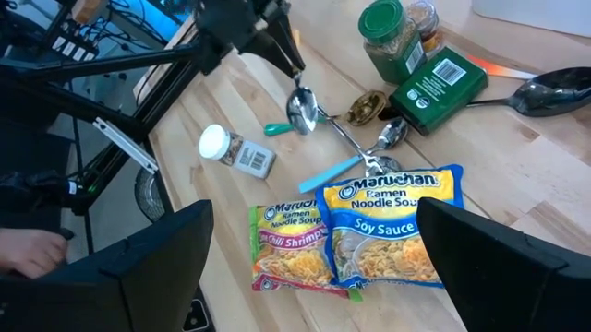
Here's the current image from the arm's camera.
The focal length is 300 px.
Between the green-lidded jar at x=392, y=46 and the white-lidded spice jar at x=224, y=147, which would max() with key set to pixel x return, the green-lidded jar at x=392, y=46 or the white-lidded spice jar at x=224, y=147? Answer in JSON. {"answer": "the green-lidded jar"}
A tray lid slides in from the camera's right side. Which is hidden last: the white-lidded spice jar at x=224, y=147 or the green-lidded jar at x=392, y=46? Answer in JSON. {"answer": "the white-lidded spice jar"}
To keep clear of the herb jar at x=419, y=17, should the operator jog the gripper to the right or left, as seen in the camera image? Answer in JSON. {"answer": "left"}
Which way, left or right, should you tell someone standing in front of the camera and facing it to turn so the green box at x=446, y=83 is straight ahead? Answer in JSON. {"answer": "left"}
